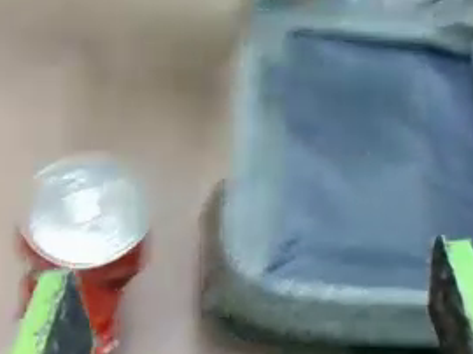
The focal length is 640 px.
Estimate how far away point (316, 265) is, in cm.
36.9
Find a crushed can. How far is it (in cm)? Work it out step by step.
Location: (83, 226)
Edge pixels: (19, 237), (138, 269)
Size in the image = √((138 − 19)² + (269 − 237)²) = 123 px
True size ≈ 5.1 cm
Depth = focal length × true size ÷ size in the image = 640 × 5.1 ÷ 123 = 26.5 cm
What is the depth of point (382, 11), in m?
0.497
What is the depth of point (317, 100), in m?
0.454
